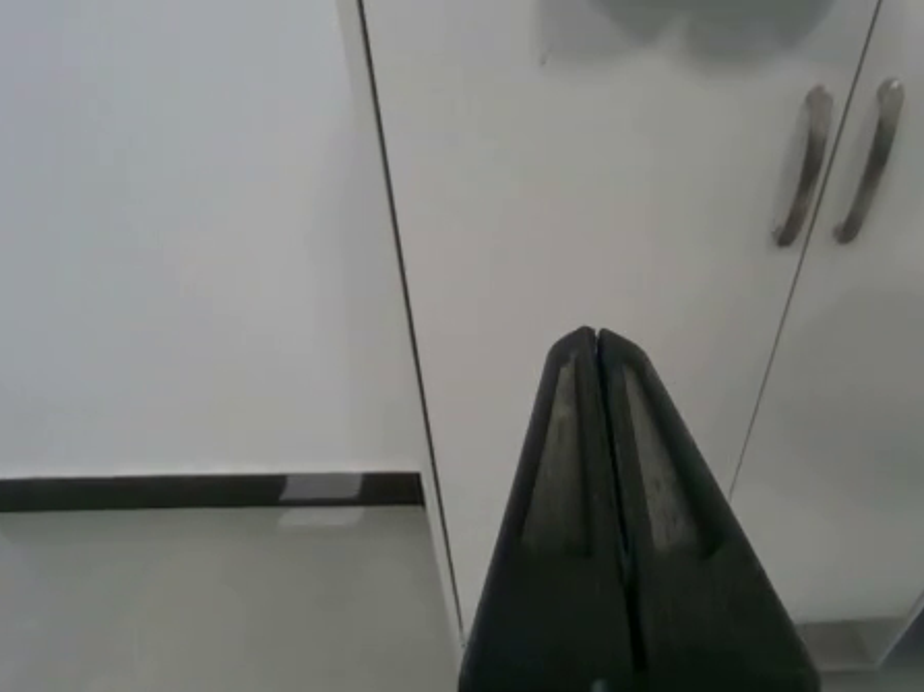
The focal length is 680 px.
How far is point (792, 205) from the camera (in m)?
0.313
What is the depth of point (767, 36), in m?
0.263
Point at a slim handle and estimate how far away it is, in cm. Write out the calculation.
Pixel: (817, 100)
Endpoints: (786, 245), (824, 89)
Apparent size = √((824 − 786)² + (245 − 89)²) = 161 px
True size ≈ 7.2 cm
Depth = focal length × true size / apparent size = 680 × 7.2 / 161 = 30.4 cm
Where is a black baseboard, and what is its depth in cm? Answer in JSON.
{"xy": [340, 488], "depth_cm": 74.1}
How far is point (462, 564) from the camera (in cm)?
51.6
